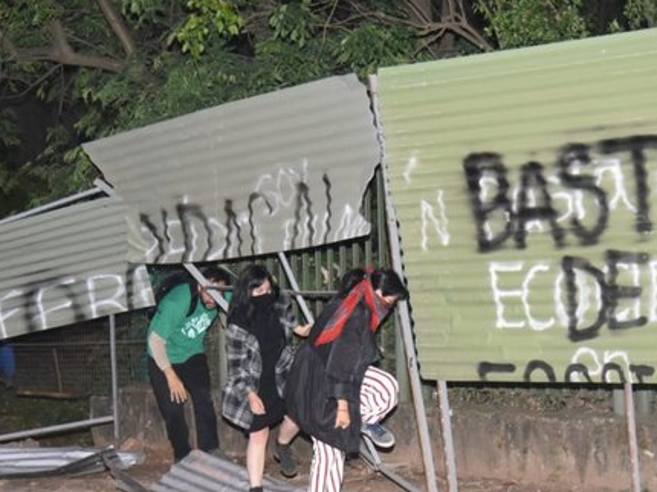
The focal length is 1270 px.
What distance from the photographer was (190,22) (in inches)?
375

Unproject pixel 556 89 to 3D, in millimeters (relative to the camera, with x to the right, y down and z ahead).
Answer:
(1122, -769, 6212)

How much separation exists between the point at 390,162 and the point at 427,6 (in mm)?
5057

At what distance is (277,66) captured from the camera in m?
10.0

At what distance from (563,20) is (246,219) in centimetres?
273

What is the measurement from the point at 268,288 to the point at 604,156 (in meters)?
2.47

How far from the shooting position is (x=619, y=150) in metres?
6.12

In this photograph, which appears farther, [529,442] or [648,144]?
[529,442]

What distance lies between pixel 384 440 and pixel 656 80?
2570 millimetres

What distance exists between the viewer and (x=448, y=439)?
272 inches

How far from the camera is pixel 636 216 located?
241 inches

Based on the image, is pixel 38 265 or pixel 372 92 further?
pixel 38 265

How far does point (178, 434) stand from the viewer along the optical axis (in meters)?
8.96

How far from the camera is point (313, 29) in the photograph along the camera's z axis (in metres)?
10.4

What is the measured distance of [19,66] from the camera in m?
12.4

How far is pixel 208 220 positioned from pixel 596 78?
290 cm

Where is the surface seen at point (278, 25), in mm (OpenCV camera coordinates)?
(-381, -1696, 9715)

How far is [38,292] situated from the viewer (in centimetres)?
889

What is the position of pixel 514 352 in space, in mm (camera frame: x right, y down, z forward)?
(959, 548, 6542)

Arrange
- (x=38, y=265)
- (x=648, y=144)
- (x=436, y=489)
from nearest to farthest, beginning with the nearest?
1. (x=648, y=144)
2. (x=436, y=489)
3. (x=38, y=265)

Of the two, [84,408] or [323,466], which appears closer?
[323,466]

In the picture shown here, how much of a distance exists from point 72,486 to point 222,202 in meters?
2.50

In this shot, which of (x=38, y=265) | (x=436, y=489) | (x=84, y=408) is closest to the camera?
(x=436, y=489)
